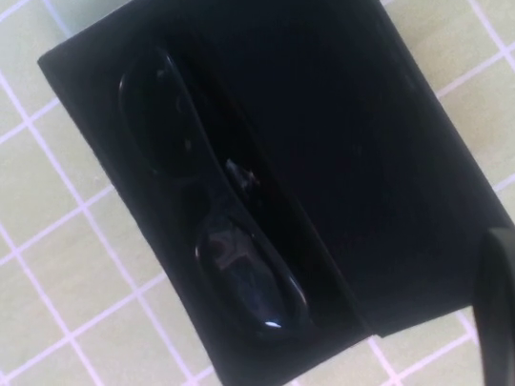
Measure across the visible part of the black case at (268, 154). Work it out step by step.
Physical span ≈ 12.6 cm
Opposite edges: (141, 228), (417, 69)
Span in the image = √((417 − 141)² + (228 − 69)²) = 319 px
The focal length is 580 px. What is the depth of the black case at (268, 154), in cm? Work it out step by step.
Depth = focal length × physical span / span in the image = 580 × 12.6 / 319 = 22.9 cm
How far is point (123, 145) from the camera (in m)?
0.238
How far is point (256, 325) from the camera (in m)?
0.235
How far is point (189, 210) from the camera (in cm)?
23.6
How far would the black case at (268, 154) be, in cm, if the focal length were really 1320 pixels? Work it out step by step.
Depth = focal length × physical span / span in the image = 1320 × 12.6 / 319 = 52.1 cm
